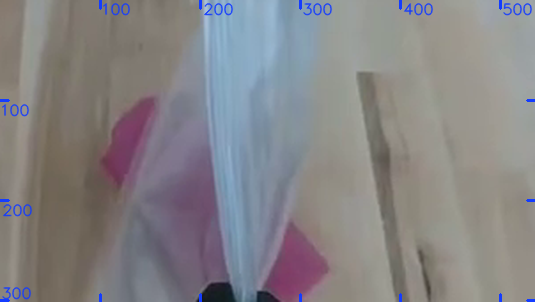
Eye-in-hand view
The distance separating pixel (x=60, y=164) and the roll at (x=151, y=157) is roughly 42mm.
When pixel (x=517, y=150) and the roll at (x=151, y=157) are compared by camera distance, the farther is pixel (x=517, y=150).
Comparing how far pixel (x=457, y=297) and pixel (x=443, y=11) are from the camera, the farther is pixel (x=443, y=11).
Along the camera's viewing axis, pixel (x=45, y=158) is 257mm out.
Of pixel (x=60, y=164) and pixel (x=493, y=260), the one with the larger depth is pixel (x=493, y=260).
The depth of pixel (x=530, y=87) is 355mm.
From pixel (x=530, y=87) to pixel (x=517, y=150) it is 44mm.
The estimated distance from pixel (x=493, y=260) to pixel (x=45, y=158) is 224mm.
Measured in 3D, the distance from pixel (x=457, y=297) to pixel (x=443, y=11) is 171mm.
